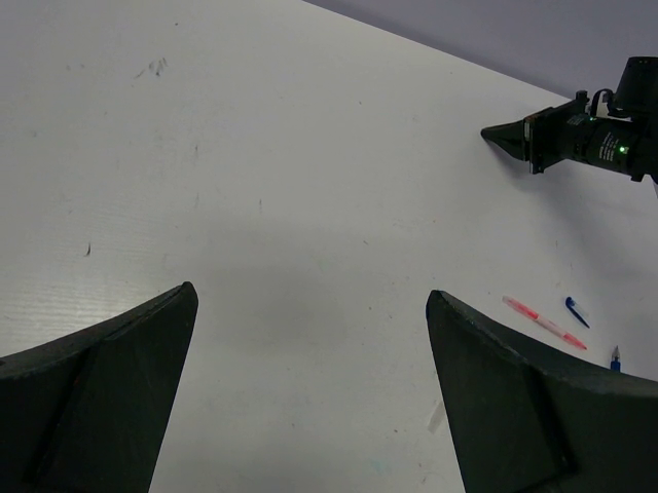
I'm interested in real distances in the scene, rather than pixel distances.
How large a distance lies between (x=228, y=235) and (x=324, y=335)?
5.50 inches

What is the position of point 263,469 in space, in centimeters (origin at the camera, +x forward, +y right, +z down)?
(35.0, -5.6, 19.4)

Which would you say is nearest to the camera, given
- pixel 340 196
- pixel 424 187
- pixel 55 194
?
pixel 55 194

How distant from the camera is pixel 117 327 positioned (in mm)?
101

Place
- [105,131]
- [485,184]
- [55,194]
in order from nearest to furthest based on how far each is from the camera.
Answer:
[55,194] < [105,131] < [485,184]

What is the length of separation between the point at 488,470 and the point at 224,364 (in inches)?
12.10

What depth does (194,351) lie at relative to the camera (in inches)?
14.14

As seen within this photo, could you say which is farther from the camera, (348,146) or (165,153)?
(348,146)

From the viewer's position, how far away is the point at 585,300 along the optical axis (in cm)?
57.2

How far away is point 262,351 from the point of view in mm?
382

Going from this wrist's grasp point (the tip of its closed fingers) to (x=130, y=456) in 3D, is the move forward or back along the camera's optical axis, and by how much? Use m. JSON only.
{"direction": "back", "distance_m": 0.048}

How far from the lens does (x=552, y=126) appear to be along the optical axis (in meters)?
0.511

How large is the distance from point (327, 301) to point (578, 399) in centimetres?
36.5

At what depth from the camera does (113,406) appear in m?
0.093

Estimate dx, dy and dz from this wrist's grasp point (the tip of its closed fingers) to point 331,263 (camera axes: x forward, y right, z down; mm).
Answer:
(289, 10, -2)

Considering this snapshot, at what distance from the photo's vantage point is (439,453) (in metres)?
0.417

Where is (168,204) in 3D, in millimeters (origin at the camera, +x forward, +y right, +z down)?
(391, -155, -43)

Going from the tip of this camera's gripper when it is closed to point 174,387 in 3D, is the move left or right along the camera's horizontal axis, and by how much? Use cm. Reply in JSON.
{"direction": "left", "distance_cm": 4.4}

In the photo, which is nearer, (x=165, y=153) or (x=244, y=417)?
(x=244, y=417)

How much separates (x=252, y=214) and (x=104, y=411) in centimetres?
34.1

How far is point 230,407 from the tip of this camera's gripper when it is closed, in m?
0.254

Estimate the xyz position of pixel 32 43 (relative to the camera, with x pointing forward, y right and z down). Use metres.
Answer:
(0.389, -0.288, -0.201)

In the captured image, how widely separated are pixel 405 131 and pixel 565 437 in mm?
516

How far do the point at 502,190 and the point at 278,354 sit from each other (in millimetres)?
400

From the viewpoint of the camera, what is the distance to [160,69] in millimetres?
433

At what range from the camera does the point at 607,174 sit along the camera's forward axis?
0.691 m

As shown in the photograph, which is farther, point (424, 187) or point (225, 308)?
point (424, 187)
